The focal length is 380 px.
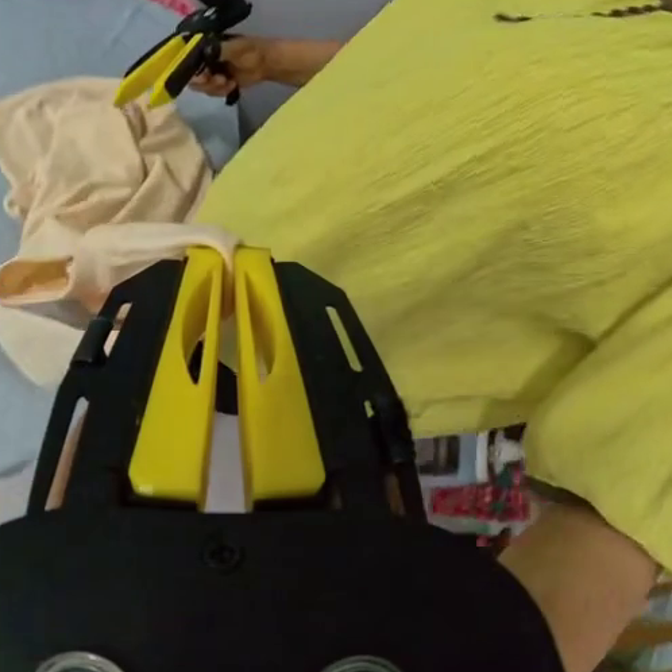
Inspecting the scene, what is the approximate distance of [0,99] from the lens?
1.223 feet

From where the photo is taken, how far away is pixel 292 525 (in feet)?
0.190

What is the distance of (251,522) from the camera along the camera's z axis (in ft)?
0.186

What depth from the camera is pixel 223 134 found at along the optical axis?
0.722 m

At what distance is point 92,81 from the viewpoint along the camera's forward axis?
1.595 feet
